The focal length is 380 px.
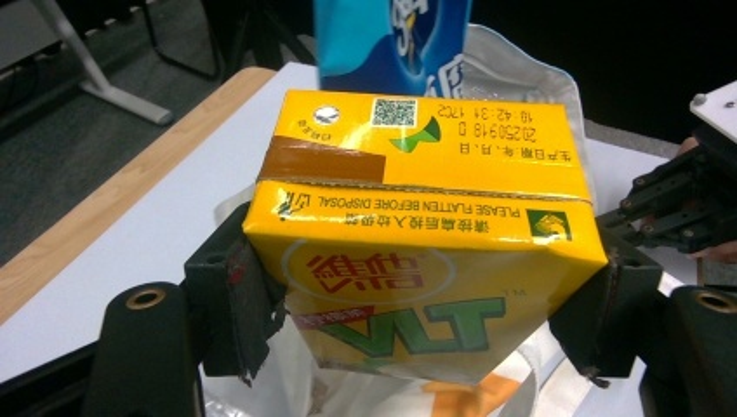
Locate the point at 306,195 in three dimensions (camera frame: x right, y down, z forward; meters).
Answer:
(-0.013, -0.003, 0.077)

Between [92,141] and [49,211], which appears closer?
[49,211]

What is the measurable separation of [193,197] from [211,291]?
355mm

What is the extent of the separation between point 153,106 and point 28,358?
54.77 inches

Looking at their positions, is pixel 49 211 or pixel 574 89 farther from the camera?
pixel 49 211

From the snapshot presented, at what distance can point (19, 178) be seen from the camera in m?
1.280

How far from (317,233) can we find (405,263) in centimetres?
1.9

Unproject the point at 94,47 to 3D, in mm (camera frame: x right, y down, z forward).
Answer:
(-1318, -777, 1799)

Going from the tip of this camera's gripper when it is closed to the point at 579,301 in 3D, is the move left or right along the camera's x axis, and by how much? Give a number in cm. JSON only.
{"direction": "right", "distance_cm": 3.4}

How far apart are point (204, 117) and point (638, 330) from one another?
1.712 ft

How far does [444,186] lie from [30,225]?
4.978 ft

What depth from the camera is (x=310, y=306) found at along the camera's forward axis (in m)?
0.097

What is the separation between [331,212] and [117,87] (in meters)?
1.922

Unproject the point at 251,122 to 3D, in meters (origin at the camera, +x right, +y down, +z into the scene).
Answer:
(-0.143, -0.106, 0.458)

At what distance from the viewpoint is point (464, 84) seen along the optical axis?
13.46 inches

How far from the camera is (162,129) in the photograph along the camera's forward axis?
141.9cm

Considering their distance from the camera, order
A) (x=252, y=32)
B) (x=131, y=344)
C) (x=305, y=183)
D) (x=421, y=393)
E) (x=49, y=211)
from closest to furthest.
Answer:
1. (x=131, y=344)
2. (x=305, y=183)
3. (x=421, y=393)
4. (x=49, y=211)
5. (x=252, y=32)

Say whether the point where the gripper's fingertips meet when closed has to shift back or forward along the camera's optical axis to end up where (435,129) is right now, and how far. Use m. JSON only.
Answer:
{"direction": "back", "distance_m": 0.026}

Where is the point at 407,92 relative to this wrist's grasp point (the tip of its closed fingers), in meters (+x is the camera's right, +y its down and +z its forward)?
(0.011, -0.064, 0.088)

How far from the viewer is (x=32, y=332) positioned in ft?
0.994

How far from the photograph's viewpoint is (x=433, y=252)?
73 mm

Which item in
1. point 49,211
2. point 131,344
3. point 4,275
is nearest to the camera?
point 131,344

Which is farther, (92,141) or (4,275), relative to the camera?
(92,141)

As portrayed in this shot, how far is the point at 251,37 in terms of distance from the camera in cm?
138.6

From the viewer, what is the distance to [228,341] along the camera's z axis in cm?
7.2

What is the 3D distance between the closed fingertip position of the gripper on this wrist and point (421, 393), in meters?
0.171

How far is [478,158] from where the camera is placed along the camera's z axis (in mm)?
81
